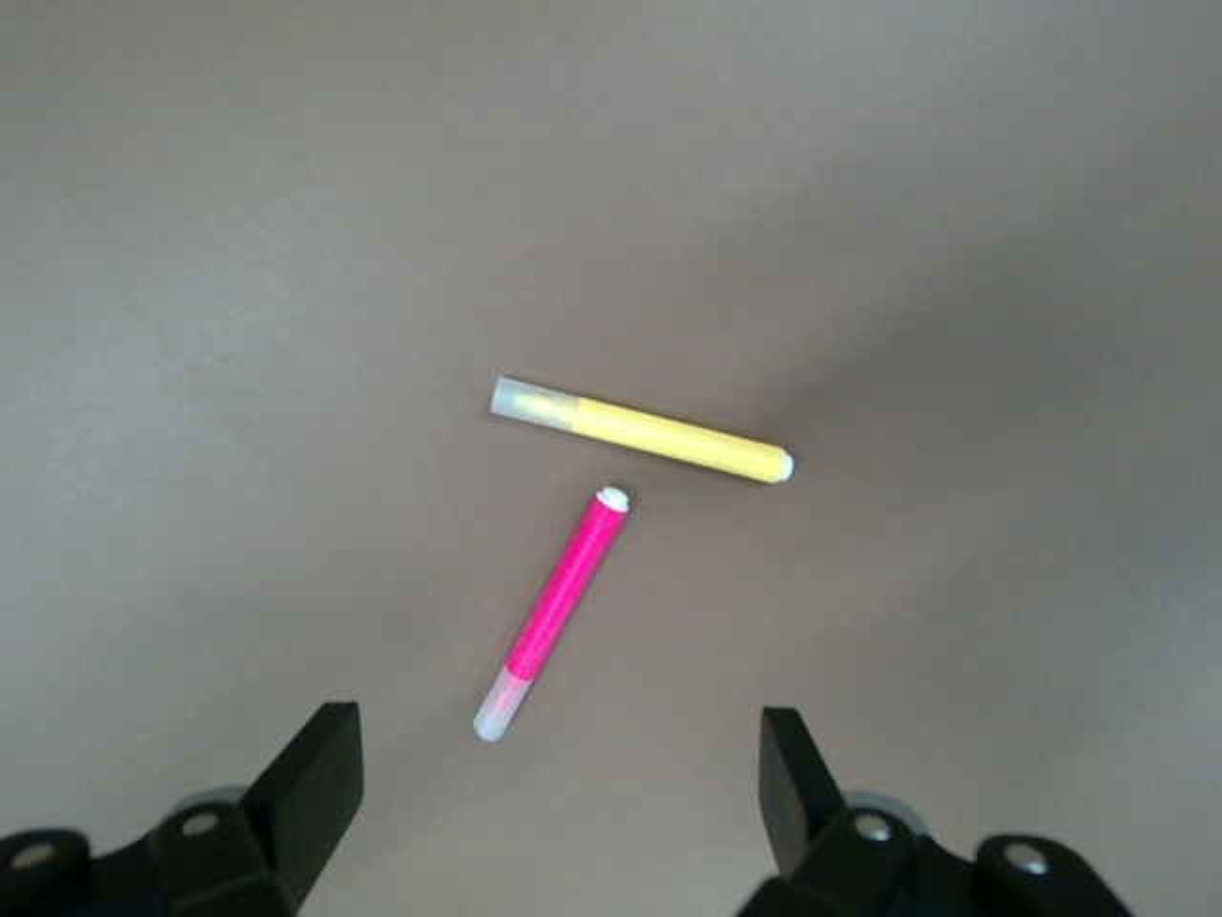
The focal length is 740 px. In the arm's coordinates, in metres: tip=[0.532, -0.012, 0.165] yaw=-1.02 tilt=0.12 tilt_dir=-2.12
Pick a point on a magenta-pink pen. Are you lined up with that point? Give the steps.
Magenta-pink pen: pixel (604, 516)
Spot straight below the gripper: (566, 510)
Error right in the picture ≈ 0.017 m
Error up in the picture ≈ -0.001 m
Picture right, in the arm's axes = (cos(yaw), sin(yaw)) = (cos(-1.02), sin(-1.02)) = (0.523, -0.852)
Picture up, in the arm's axes = (-sin(yaw), cos(yaw)) = (0.852, 0.523)
Move = error right · picture right + error up · picture up = 0.017 · (0.523, -0.852) + (-0.001) · (0.852, 0.523) = (0.008, -0.015) m
New position = tip + move = (0.532, -0.012) + (0.008, -0.015) = (0.540, -0.027) m
Distance to move = √(0.008² + (-0.015)²) = 0.017 m
Lined up (within 0.02 m)? 0.017 < 0.02, so yes
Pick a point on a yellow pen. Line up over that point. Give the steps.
Yellow pen: pixel (631, 428)
Spot straight below the gripper: (566, 510)
Error right in the picture ≈ 0.029 m
Error up in the picture ≈ 0.037 m
Picture right, in the arm's axes = (cos(yaw), sin(yaw)) = (cos(-1.02), sin(-1.02)) = (0.523, -0.852)
Picture up, in the arm's axes = (-sin(yaw), cos(yaw)) = (0.852, 0.523)
Move = error right · picture right + error up · picture up = 0.029 · (0.523, -0.852) + 0.037 · (0.852, 0.523) = (0.047, -0.005) m
New position = tip + move = (0.532, -0.012) + (0.047, -0.005) = (0.579, -0.017) m
Distance to move = √(0.047² + (-0.005)²) = 0.047 m
Lined up before moving (within 0.02 m)? 0.047 ≥ 0.02, so no
